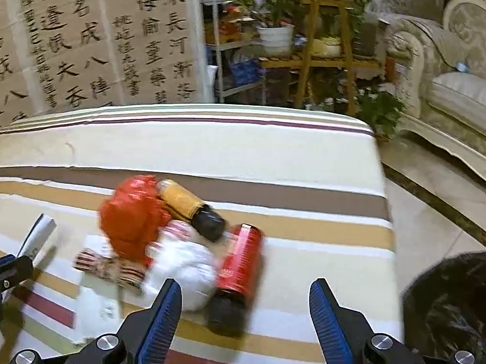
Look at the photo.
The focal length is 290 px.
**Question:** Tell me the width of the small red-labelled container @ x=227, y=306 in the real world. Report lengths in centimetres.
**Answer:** 2.3 centimeters

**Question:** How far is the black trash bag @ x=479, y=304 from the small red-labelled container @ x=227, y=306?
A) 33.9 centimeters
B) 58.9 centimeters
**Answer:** A

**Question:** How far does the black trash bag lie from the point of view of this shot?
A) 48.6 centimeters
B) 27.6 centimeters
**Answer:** B

